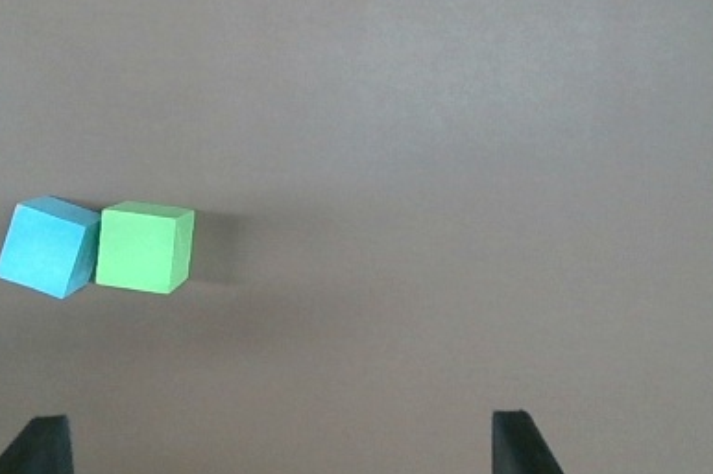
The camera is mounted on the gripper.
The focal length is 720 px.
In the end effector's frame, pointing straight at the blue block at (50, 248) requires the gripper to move down.
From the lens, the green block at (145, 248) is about 55.6 cm away.
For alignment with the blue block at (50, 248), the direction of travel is left.
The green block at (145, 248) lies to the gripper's left.
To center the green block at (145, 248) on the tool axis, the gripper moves 13.0 cm left and 5.1 cm down.
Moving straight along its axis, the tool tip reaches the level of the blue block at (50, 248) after 39.4 cm.
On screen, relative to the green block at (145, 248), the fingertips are lower.
